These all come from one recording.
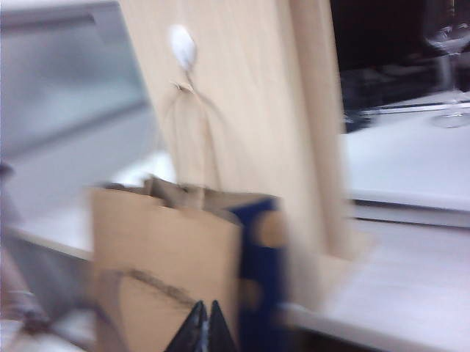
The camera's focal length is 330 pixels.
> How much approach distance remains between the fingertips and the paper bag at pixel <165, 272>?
149 millimeters.
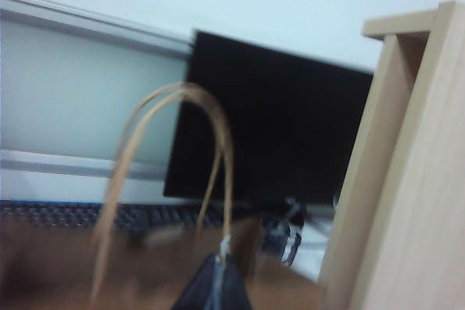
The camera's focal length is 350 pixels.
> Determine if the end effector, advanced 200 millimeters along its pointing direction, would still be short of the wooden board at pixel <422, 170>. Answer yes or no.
No.
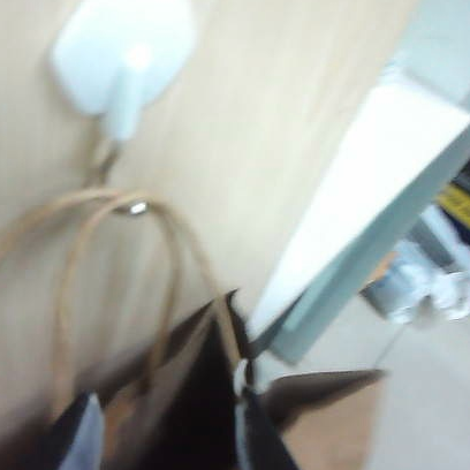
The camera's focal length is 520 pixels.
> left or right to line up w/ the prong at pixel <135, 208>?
Left.
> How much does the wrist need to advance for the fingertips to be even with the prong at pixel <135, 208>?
46 millimeters.
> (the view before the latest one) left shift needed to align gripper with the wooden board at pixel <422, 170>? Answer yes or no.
No.
